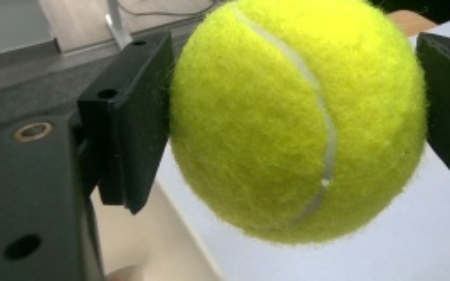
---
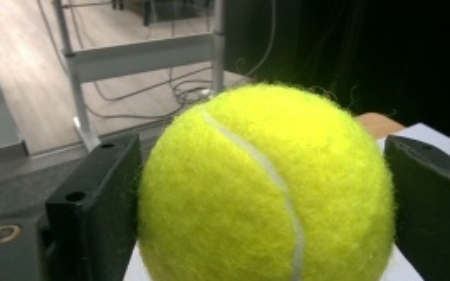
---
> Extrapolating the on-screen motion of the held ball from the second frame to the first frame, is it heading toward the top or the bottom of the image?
the top
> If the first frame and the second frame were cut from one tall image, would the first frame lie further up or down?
down
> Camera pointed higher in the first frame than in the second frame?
no
